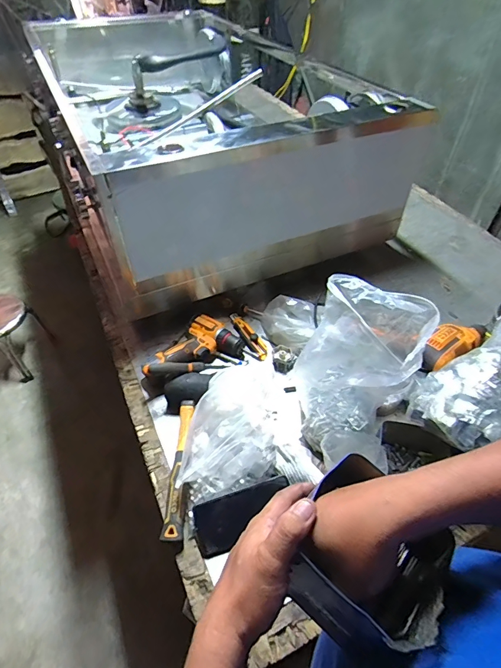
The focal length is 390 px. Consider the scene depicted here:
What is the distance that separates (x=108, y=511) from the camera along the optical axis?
1398mm

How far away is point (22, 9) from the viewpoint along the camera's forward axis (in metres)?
1.968

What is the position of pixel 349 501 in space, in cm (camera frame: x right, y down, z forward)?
(7.9, 13.4, 31.4)

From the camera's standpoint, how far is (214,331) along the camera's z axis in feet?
2.963

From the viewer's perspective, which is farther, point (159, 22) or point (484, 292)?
point (159, 22)

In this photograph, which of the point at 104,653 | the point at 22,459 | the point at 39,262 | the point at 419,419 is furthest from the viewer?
the point at 39,262

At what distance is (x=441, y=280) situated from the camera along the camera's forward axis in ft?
3.845

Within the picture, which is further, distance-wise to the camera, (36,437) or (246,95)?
(246,95)

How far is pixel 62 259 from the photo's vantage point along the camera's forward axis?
2.204 metres

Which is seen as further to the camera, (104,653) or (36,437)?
(36,437)

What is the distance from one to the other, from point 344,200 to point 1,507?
163.7 centimetres

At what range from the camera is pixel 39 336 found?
6.206 feet

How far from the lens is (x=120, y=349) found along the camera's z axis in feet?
3.030

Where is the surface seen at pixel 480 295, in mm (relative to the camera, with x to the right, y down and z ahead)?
(663, -111, 1141)

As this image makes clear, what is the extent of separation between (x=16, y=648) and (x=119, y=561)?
33.2 centimetres

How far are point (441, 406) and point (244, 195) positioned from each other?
1023 mm

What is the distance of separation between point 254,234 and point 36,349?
120.5 cm

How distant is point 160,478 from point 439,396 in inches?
20.19

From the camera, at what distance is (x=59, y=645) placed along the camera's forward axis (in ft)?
3.716

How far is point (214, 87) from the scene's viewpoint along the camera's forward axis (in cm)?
168.0

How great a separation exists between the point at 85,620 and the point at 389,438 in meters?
1.103

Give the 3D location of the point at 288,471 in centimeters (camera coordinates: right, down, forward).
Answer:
(6.6, 24.0, 68.6)

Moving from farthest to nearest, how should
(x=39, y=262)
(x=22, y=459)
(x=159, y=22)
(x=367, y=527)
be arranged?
1. (x=39, y=262)
2. (x=159, y=22)
3. (x=22, y=459)
4. (x=367, y=527)
